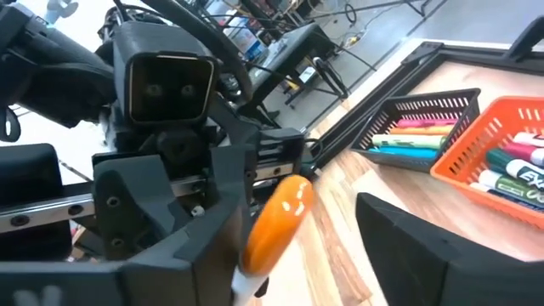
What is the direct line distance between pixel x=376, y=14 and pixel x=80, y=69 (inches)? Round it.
163 inches.
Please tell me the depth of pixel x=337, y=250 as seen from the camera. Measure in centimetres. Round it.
39 centimetres.
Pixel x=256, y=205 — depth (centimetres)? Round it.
20 centimetres.
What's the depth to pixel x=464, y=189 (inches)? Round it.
10 inches.
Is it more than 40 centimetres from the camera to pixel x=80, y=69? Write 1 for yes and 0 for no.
0
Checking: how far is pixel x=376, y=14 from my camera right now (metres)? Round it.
3.61 metres.
